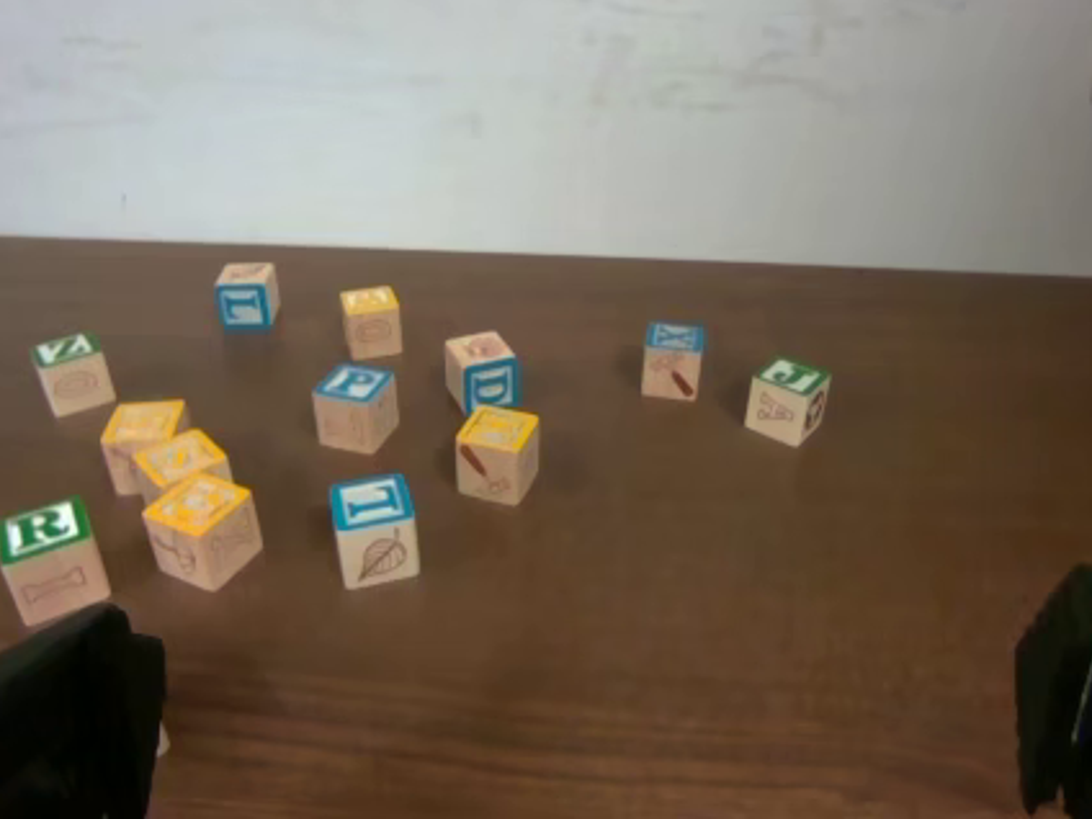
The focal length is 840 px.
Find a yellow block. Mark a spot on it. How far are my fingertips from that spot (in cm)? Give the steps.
Where the fingertips would meet: at (544, 659), depth ≈ 9.5 cm
Yellow block: at (498, 428), depth ≈ 37.6 cm
Forward = object depth - fingertip depth = 37.6 - 9.5 = 28.1 cm
Right of the fingertips ≈ -2.1 cm
Down from the fingertips ≈ -0.1 cm
Straight-line distance = √(forward² + right² + down²) = √(28.1² + (-2.1)² + (-0.1)²) = 28.2 cm
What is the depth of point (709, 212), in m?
0.611
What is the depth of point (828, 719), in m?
0.285
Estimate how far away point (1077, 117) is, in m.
0.561
